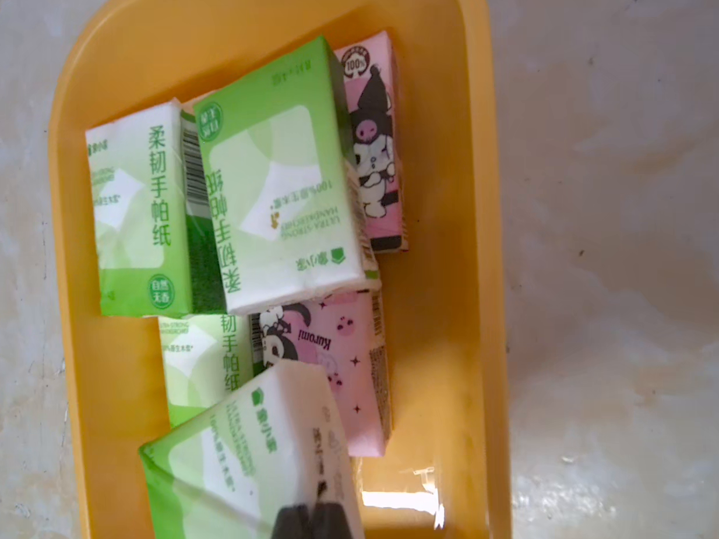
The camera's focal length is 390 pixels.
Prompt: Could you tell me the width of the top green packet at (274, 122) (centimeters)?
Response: About 5.2 centimeters.

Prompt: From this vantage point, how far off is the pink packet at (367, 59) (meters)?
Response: About 0.146 meters.

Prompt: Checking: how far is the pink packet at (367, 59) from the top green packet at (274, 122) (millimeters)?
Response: About 48 millimeters.

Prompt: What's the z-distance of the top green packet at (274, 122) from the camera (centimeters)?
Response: About 12.9 centimeters.

